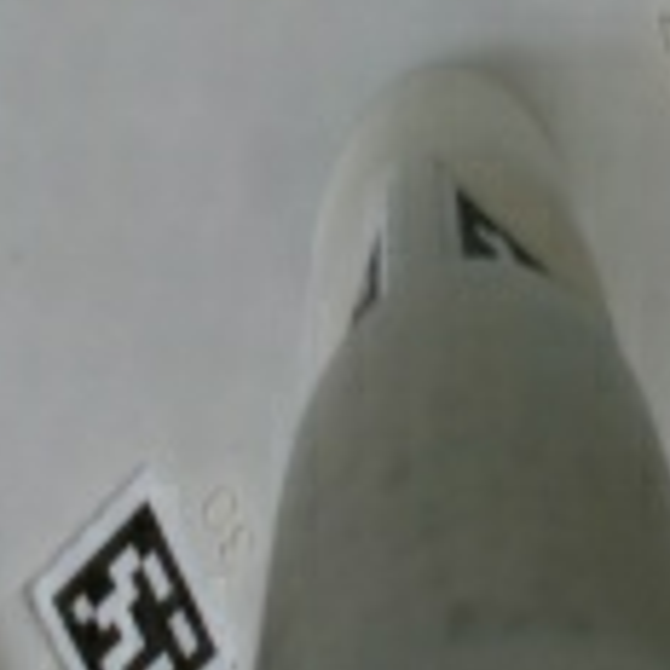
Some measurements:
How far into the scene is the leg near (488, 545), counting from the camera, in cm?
Roughly 6cm from the viewpoint.
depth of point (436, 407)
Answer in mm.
Roughly 73mm.
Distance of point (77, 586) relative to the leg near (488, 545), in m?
0.11m
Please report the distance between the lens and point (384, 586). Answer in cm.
6cm or so.
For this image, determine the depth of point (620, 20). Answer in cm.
13cm from the camera.
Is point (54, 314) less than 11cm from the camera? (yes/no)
No
